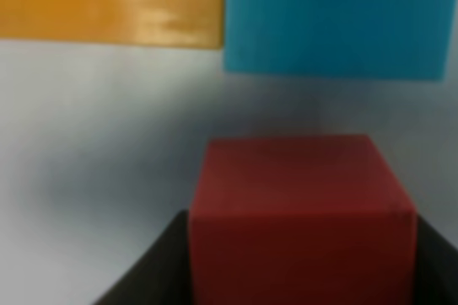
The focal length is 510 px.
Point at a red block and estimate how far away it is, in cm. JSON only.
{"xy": [300, 221], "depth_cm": 9.5}
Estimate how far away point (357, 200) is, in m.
0.10
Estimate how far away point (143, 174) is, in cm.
13.6
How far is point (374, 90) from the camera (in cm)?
13.0
